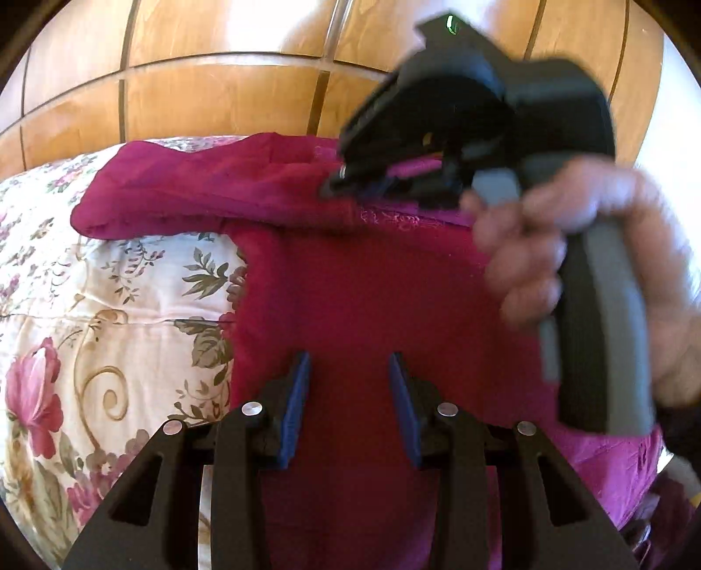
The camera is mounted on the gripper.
How far is the wooden panelled wardrobe @ [219, 88] from me, looking through this camera? Report lengths in m. No need to be exact. 0.33
what depth is the magenta garment @ [359, 298] at
Report lengths in m. No need to be exact. 0.15
Which is the more distant of the surface at [177, 245] and the surface at [155, 101]? surface at [155, 101]
the depth at the surface at [579, 338]? Report lengths in m. No need to be exact. 0.06
Distance of the surface at [314, 94] from the lens? Report lengths in m. No need to be exact. 0.38
Now determine: the surface at [264, 137] or the surface at [424, 66], which is farther from the camera? surface at [264, 137]
How far off is the surface at [497, 152] from whoever took this picture? Report lengths in m. No need to be exact. 0.09
